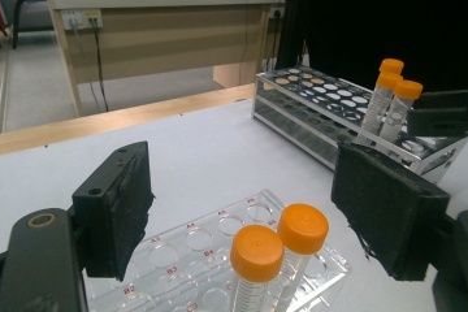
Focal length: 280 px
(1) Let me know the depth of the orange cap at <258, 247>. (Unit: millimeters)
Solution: About 111 mm.
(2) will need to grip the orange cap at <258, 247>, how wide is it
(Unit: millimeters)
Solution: Maybe 20 mm.
